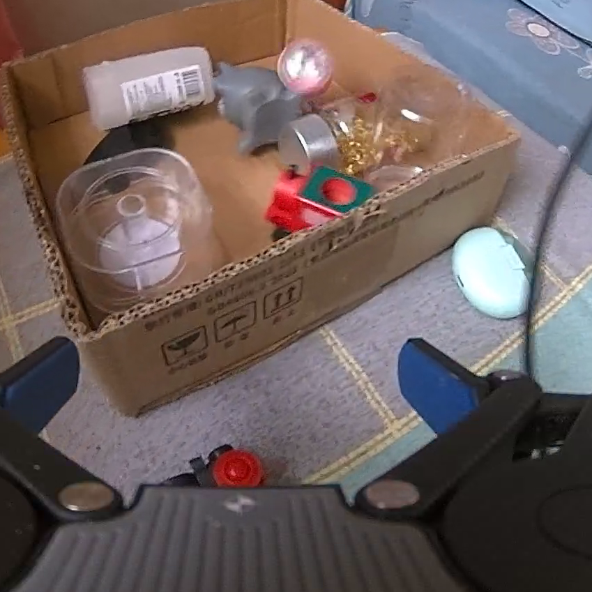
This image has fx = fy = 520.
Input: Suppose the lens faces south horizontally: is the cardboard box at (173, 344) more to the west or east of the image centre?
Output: East
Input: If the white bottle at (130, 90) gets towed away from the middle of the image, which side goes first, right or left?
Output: Left
